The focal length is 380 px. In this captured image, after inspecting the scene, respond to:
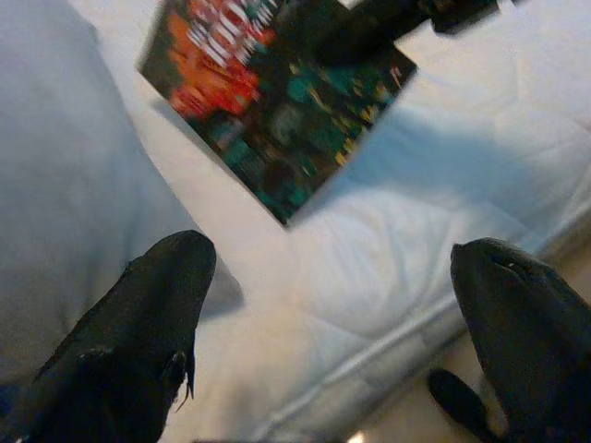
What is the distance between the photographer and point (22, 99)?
18.3 cm

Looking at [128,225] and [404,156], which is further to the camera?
[404,156]

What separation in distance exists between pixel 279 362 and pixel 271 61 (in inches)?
8.07

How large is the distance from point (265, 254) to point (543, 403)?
8.38 inches

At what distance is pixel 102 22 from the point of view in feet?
1.457

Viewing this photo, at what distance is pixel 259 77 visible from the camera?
0.270m

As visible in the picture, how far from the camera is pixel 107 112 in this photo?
0.230 metres

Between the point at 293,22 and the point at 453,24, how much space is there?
10.0 centimetres

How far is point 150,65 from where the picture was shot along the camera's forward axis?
1.033 feet

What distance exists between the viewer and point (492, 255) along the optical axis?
8.6cm

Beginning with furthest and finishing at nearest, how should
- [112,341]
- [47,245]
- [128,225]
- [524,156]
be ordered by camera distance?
1. [524,156]
2. [128,225]
3. [47,245]
4. [112,341]

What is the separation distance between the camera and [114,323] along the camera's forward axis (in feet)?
0.205

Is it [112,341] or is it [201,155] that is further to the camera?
[201,155]

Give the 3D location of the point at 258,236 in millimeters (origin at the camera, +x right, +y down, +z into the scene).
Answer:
(-30, 11, 274)

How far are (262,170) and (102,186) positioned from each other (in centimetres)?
12.8

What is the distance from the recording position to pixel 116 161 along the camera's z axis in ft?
0.651

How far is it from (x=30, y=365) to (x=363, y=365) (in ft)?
0.691

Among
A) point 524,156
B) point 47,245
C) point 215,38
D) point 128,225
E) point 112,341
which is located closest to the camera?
point 112,341

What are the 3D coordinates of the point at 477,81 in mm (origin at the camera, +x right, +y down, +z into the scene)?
(171, -135, 360)

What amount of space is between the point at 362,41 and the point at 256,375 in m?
0.218

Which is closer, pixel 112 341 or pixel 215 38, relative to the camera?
pixel 112 341

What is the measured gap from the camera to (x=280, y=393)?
24.6cm

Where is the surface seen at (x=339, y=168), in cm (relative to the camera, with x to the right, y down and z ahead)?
(2.7, -3.7, 26.0)
